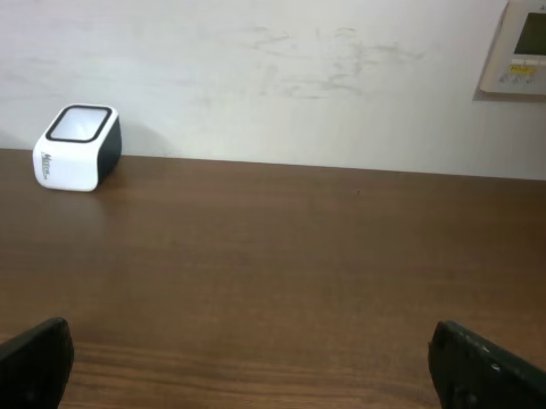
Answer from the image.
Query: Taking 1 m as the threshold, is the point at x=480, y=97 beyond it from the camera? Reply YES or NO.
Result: NO
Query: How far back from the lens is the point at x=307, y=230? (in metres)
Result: 0.463 m
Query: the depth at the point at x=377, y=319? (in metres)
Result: 0.341 m
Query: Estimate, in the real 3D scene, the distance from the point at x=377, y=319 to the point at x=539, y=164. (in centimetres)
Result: 51.4 cm
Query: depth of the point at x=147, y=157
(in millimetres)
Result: 619 mm
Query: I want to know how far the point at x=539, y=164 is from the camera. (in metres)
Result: 0.659 m
